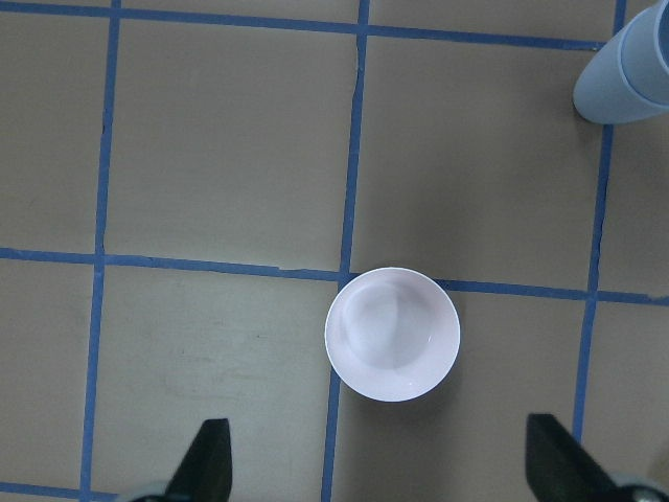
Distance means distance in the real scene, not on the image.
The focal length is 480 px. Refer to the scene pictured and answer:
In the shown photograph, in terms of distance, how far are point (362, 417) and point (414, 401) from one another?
2.14 inches

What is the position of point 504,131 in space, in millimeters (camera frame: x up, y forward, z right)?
(118, 470, 162)

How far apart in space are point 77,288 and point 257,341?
0.613 ft

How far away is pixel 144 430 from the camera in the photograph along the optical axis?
486mm

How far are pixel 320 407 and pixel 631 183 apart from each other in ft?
1.229

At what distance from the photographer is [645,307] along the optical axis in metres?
0.473

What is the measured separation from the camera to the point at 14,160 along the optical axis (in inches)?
18.87

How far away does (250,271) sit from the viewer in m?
0.479

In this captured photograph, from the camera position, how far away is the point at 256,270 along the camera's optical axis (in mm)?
479

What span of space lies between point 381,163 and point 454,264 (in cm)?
12.2

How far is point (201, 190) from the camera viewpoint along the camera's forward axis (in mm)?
477

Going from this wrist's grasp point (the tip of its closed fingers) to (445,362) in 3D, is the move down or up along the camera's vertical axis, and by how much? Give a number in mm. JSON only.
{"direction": "down", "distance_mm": 41}

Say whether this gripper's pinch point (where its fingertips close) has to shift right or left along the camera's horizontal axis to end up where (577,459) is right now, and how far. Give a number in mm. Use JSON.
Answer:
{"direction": "right", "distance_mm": 46}

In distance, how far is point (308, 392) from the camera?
1.581 ft

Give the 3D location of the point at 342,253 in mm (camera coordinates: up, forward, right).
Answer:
(-1, 477, 5)

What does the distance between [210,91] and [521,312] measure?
0.373 meters

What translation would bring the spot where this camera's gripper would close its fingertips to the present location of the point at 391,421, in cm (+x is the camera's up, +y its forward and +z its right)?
(-11.0, 32.1, 4.1)

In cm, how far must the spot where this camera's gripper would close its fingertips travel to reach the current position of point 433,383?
28.9

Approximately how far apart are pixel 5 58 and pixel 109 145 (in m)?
0.135

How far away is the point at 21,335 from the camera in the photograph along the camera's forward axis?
485mm

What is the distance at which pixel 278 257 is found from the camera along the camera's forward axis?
1.568 ft

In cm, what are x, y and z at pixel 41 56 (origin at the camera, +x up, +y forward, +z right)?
(19.3, 47.5, -29.1)
